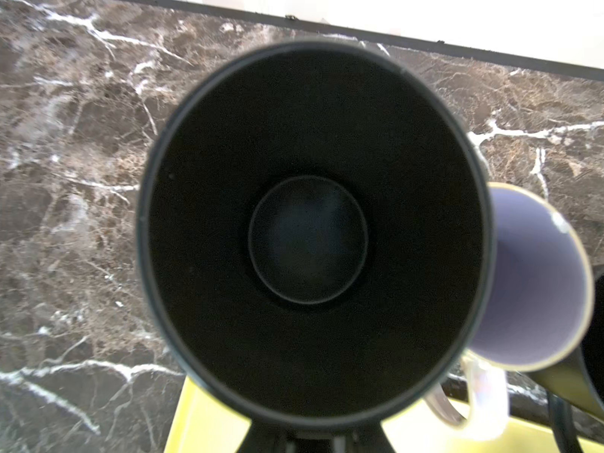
measured depth of the point at 529,183: 245mm
the point at 579,369 distance from viewpoint: 122mm
the point at 72,229 camera range: 265mm
